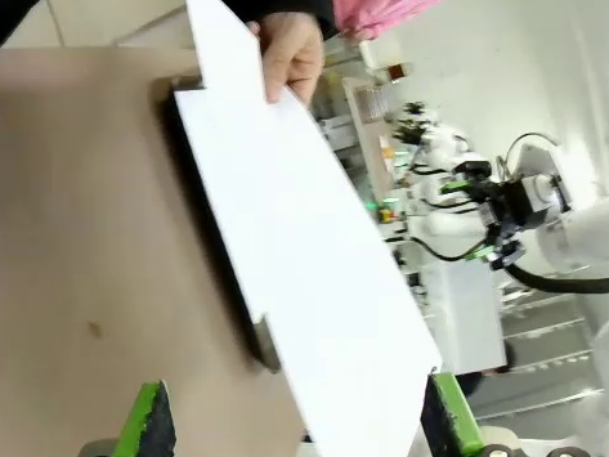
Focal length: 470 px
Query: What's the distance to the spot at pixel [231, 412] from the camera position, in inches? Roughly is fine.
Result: 20
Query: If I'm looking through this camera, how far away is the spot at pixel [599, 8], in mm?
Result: 2643
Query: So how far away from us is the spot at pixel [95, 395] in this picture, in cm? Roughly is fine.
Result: 32
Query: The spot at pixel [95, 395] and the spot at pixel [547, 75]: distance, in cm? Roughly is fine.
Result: 490
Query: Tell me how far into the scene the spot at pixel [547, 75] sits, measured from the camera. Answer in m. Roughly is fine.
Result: 4.10
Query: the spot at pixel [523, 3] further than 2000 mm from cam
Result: yes
